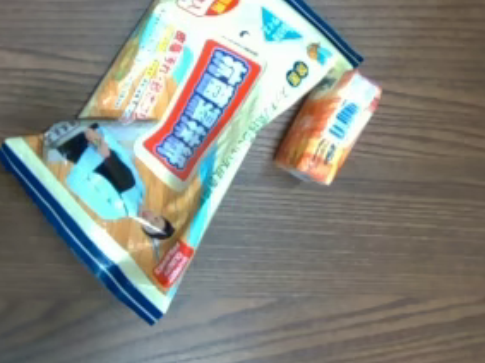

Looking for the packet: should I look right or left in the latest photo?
left

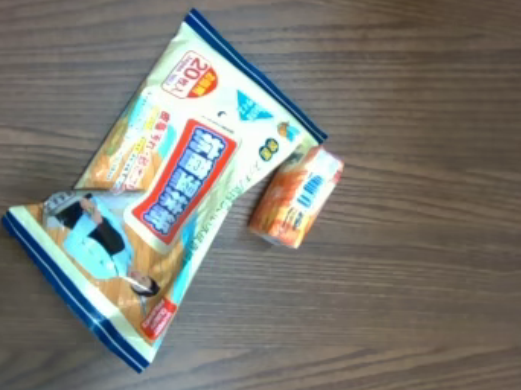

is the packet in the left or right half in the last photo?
left

